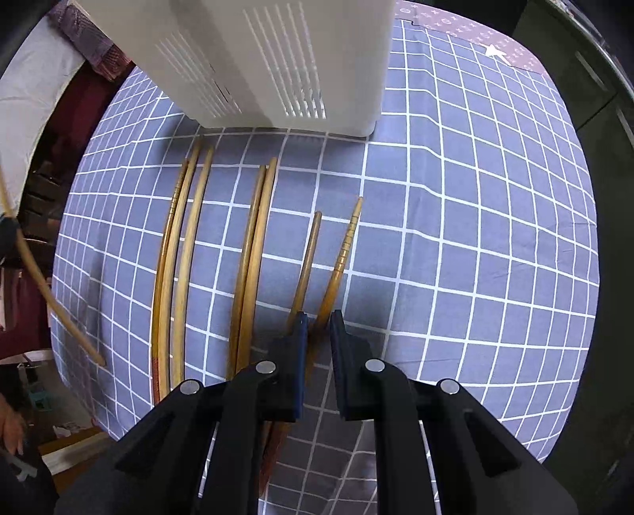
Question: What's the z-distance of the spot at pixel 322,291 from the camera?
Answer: Approx. 13.2 cm

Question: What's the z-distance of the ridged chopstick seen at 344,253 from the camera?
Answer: Approx. 13.3 cm

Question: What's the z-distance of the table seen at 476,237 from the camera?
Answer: Approx. 12.3 cm

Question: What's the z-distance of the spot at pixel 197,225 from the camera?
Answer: Approx. 14.8 cm

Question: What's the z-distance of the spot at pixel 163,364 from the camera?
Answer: Approx. 13.8 cm

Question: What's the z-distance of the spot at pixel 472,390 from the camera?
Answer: Approx. 11.3 cm

